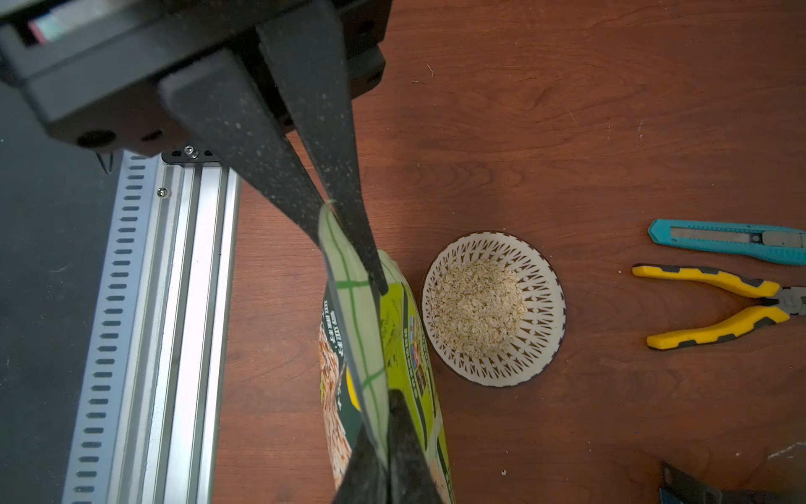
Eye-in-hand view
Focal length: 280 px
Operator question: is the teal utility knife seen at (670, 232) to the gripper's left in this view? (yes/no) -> no
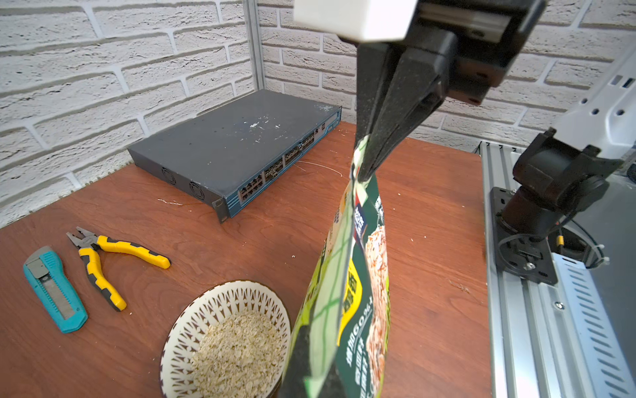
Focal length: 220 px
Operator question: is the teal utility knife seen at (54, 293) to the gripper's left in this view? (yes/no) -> yes
